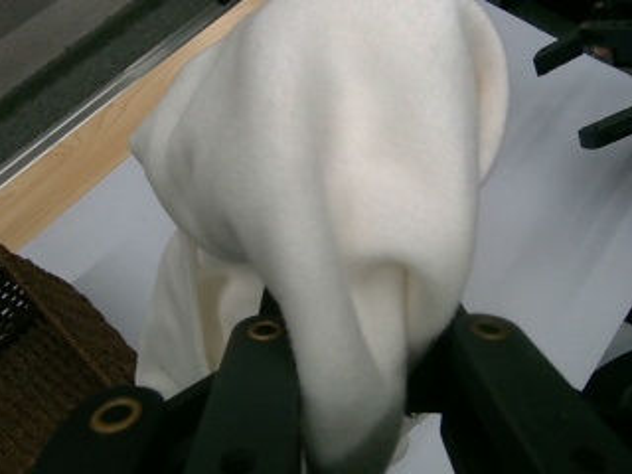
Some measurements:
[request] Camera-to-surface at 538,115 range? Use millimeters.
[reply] 499 millimeters
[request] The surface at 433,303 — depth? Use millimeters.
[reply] 71 millimeters
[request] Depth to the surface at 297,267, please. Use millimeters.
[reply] 63 millimeters
